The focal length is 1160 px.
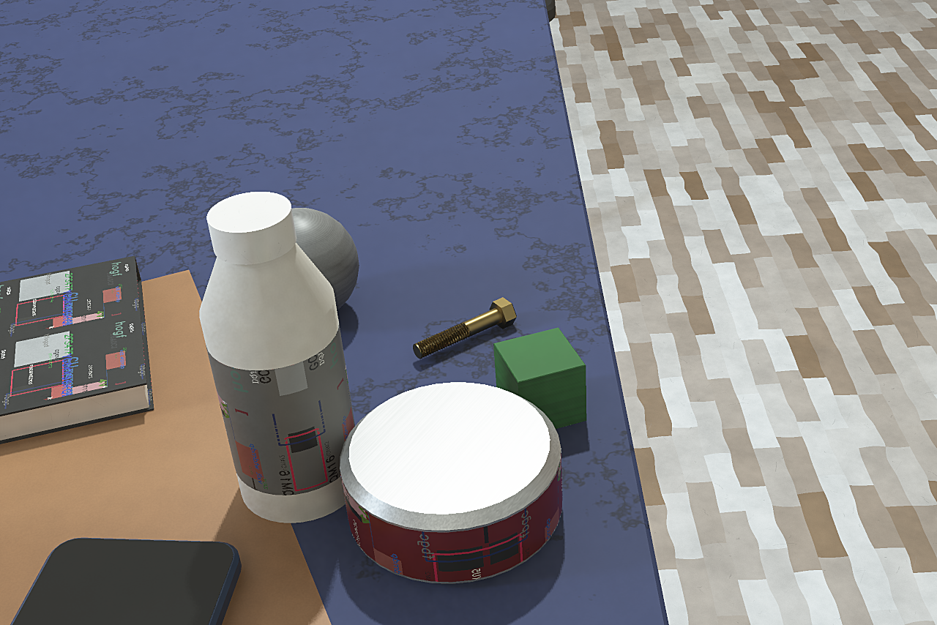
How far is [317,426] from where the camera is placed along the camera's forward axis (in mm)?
440

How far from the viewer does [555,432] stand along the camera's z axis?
1.469 feet

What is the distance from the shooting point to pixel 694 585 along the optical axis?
1460mm

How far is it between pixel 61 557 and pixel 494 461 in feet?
0.559

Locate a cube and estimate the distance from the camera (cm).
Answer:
[544,375], 48.2 cm

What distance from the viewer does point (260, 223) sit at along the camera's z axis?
1.326ft

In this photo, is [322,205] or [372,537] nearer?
[372,537]

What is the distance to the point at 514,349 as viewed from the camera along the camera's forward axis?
0.498m

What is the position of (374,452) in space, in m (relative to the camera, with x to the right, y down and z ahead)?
(-0.036, 0.053, 0.441)

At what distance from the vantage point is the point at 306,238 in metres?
0.548

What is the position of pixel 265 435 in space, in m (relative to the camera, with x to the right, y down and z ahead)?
(-0.077, 0.046, 0.437)

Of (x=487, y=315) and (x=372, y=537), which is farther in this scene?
(x=487, y=315)

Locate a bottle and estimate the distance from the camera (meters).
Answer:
(276, 361), 0.418 meters

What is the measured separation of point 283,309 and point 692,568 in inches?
46.24

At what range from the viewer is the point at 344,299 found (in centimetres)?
56.7

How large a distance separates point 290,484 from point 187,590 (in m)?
0.056

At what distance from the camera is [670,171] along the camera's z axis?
239.4 centimetres

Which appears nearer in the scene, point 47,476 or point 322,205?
point 47,476

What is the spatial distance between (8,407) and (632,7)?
9.609 feet
